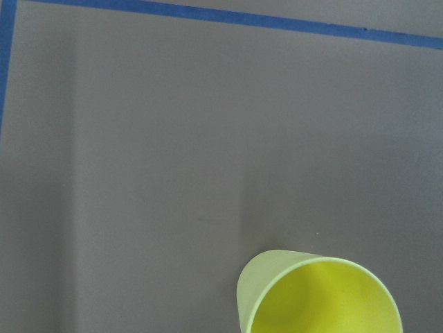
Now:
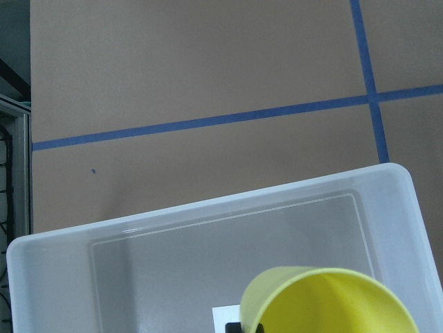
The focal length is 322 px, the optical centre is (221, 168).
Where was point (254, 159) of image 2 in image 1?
out of view
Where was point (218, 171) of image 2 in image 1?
out of view
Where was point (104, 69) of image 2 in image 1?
out of view
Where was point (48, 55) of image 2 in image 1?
out of view
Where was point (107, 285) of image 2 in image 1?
out of view
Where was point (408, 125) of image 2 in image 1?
[47, 42]
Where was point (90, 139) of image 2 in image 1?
out of view
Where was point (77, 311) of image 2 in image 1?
out of view
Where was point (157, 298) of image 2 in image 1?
out of view
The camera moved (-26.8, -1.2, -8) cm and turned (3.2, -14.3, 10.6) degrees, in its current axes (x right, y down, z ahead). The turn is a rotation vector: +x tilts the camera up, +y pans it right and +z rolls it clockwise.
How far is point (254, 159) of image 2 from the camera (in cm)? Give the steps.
Match in image 1: out of view, so can't triangulate
Depth ~ 35.0 cm
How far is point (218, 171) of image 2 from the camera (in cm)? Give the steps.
Match in image 1: out of view, so can't triangulate
Depth ~ 35.4 cm
